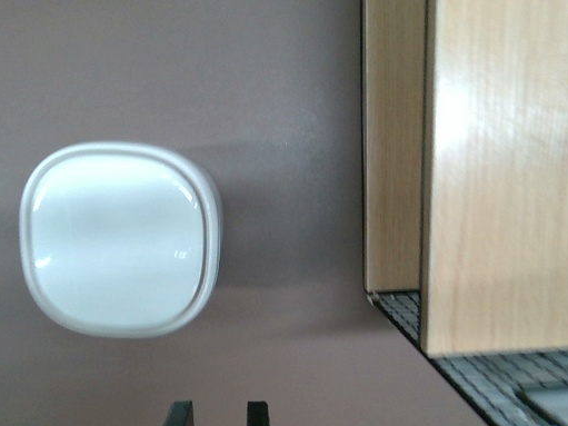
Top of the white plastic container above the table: 14.0 centimeters
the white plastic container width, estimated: 13.1 centimeters
